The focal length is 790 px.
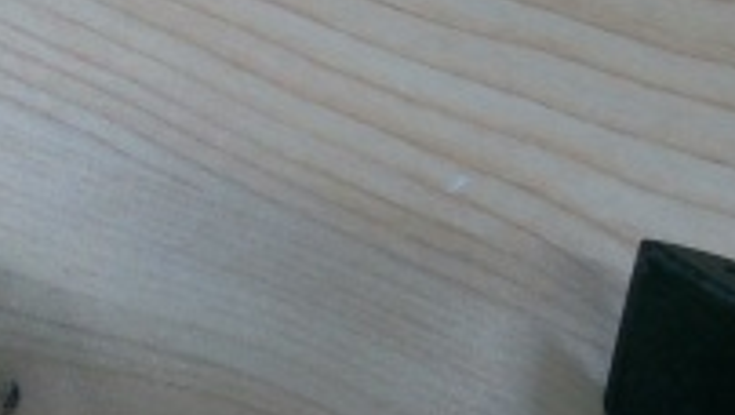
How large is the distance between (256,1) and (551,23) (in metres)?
0.050

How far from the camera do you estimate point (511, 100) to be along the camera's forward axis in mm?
135

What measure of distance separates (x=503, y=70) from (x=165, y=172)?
5.8 centimetres

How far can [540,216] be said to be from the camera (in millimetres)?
125

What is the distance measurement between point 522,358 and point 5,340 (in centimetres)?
7.2

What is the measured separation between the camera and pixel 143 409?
10.1cm

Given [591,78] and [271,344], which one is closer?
[271,344]

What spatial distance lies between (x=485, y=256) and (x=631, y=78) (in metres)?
0.043

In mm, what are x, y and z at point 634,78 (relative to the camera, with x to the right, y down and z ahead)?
(42, -21, 141)

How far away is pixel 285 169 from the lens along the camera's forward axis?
12.2 cm

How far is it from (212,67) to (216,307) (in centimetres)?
4.2

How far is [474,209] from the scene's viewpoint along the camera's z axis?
0.124 meters

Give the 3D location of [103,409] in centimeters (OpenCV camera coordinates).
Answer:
(-3.5, 2.7, 10.0)

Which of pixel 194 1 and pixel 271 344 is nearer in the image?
pixel 271 344

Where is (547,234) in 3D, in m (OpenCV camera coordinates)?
(0.026, 0.004, 0.124)

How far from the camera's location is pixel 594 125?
13.5 centimetres

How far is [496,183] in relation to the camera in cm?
12.7

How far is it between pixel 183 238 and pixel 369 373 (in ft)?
0.107

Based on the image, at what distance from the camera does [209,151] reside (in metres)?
0.121

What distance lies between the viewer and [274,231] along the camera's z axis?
0.117 m

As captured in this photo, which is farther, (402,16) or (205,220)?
(402,16)
